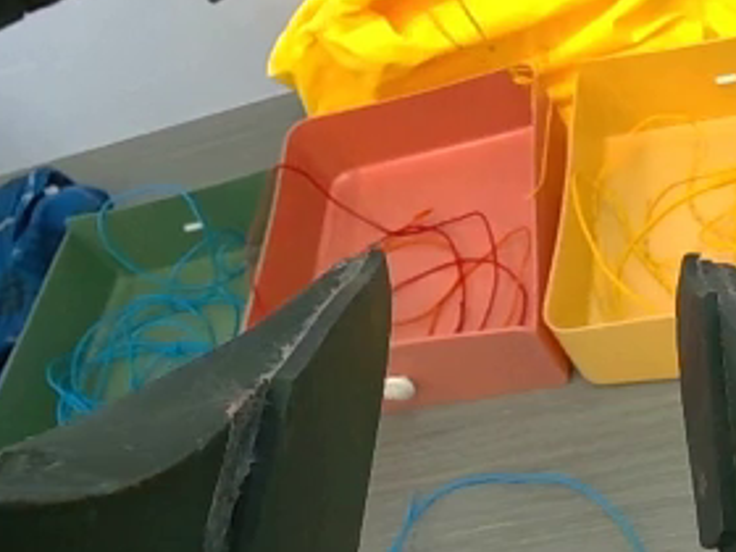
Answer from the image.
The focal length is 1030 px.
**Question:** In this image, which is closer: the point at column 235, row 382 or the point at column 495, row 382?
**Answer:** The point at column 235, row 382 is nearer.

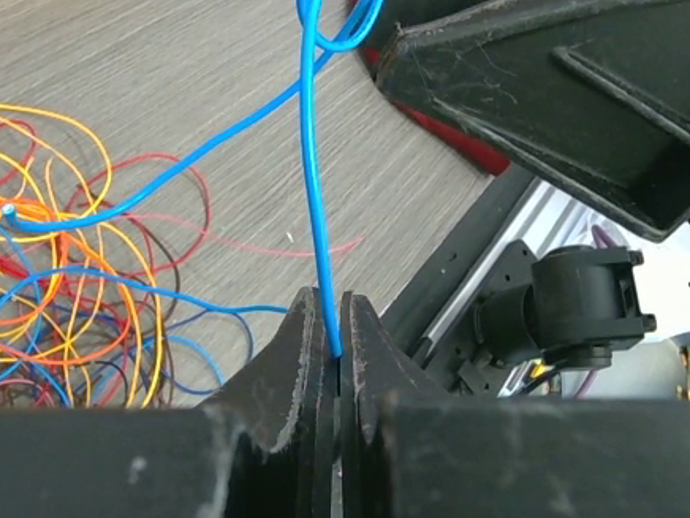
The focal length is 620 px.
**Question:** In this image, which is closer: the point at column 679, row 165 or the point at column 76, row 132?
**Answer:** The point at column 679, row 165 is nearer.

